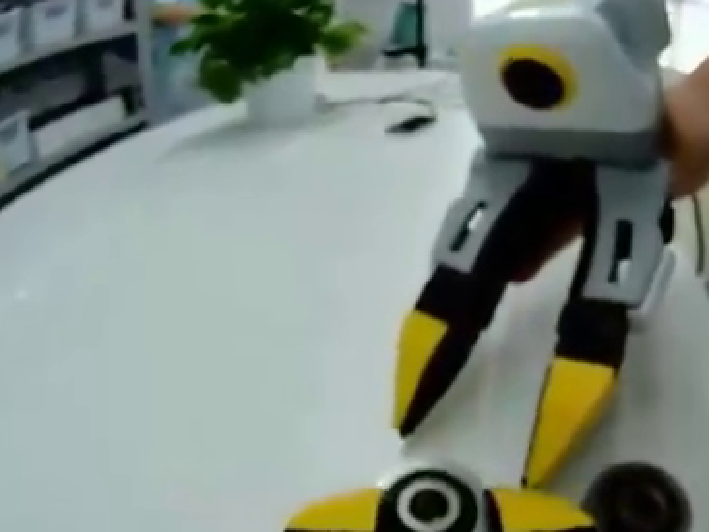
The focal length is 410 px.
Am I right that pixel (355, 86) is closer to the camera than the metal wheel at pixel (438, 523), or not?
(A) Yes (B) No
(B)
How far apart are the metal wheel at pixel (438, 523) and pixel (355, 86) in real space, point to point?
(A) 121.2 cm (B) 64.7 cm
(A)
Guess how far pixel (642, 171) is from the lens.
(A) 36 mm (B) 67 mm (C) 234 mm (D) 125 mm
(D)
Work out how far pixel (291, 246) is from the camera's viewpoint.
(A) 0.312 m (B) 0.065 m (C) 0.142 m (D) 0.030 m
(A)
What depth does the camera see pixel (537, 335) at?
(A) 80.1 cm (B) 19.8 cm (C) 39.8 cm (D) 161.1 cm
(B)
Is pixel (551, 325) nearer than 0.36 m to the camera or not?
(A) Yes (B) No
(A)
